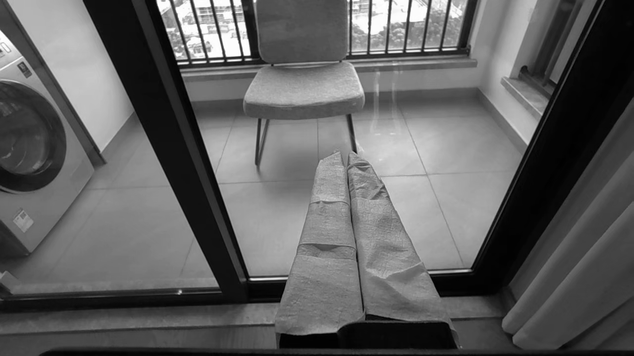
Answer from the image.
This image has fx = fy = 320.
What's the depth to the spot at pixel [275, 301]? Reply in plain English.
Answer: 1.202 m or so.
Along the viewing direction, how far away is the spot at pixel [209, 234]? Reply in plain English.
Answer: Roughly 0.932 m from the viewpoint.
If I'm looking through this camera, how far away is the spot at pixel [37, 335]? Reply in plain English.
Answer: It's 1.088 m away.
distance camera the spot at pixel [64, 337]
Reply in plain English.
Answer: Approximately 1.089 m.
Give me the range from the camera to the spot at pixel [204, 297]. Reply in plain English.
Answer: 1.167 m from the camera.
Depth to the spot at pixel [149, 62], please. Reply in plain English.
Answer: Depth: 0.604 m.
